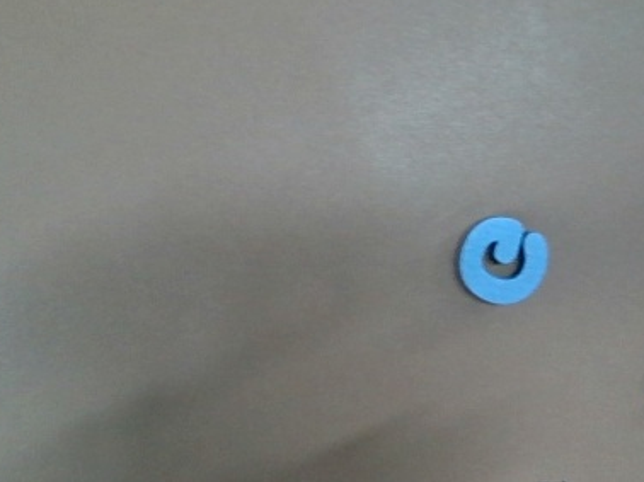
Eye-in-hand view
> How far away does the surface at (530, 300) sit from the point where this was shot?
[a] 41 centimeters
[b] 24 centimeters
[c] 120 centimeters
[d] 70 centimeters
b
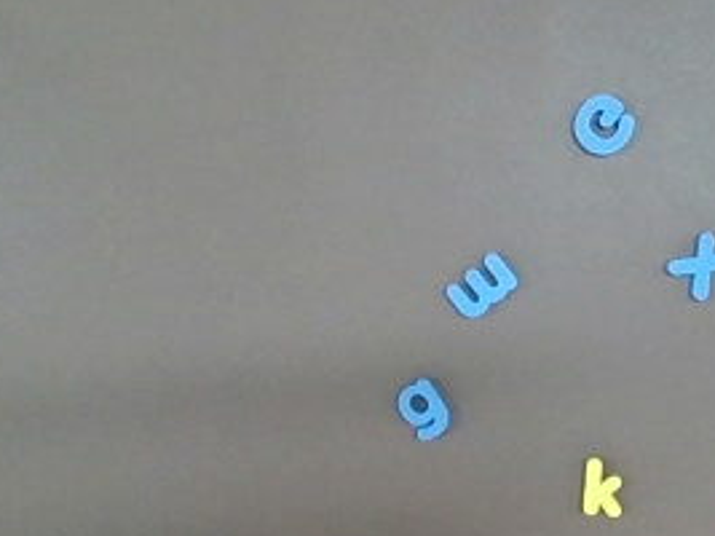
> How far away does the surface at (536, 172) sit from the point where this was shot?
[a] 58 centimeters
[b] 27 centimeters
a
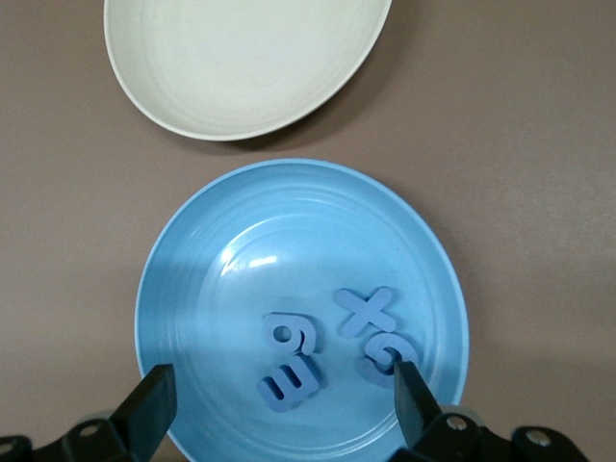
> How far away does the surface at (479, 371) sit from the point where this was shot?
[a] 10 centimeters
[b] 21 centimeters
b
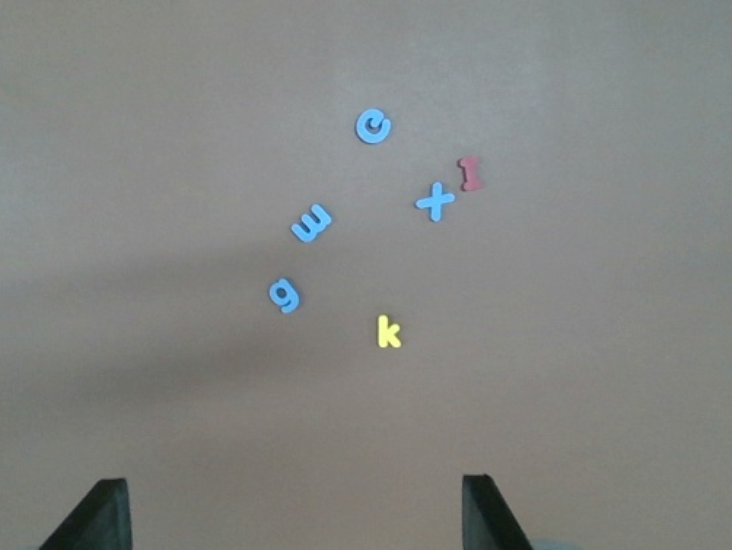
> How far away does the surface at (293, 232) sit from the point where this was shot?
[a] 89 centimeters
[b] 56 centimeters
b
